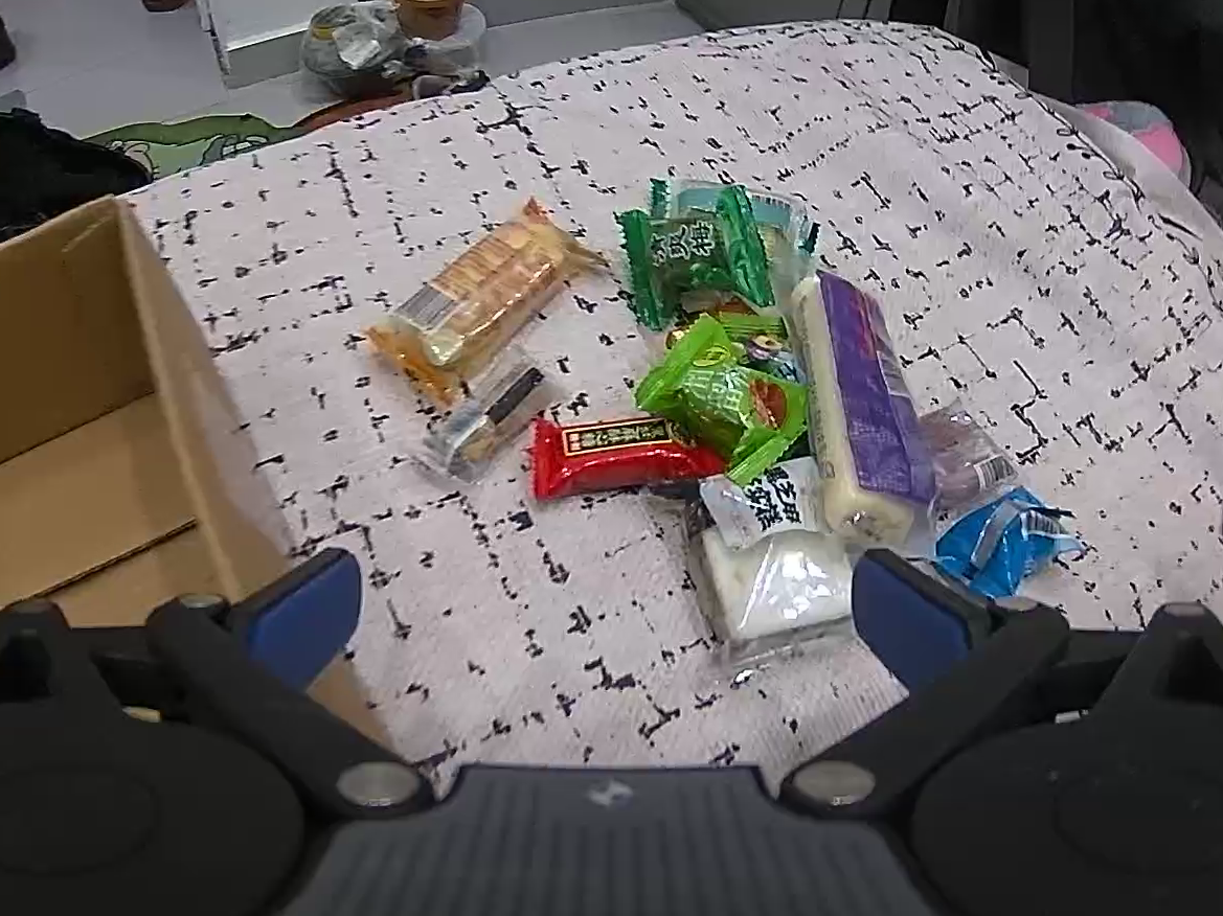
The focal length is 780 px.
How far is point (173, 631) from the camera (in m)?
0.079
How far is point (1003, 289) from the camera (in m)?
0.357
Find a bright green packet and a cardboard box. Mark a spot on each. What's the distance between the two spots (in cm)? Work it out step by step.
Bright green packet: pixel (752, 415), depth ≈ 26.0 cm
Cardboard box: pixel (26, 425), depth ≈ 24.5 cm
Offset across the image ≈ 27.9 cm
Depth offset = 26.0 − 24.5 = 1.5 cm
Distance = √(offset across the image² + depth offset²) = √(27.9² + 1.5²) = 27.9 cm
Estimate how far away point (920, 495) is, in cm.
25.1
